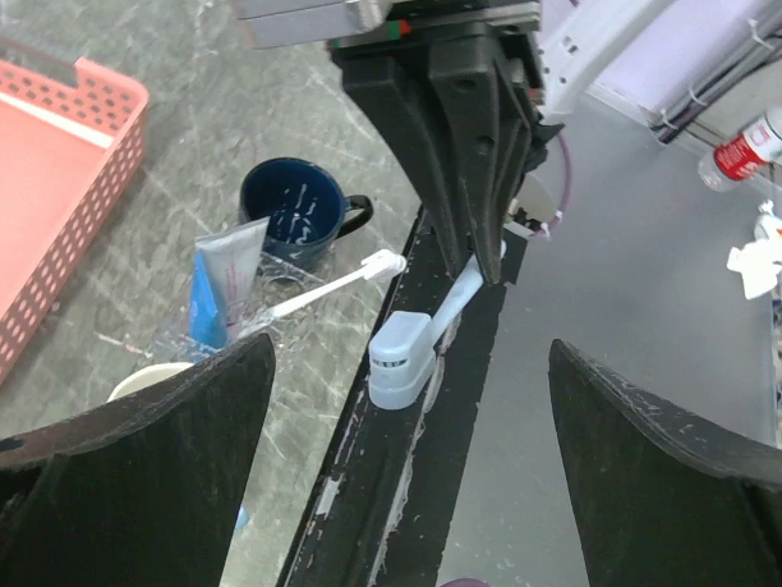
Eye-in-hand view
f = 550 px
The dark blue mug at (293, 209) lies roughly 16.5 in from the fingertips.
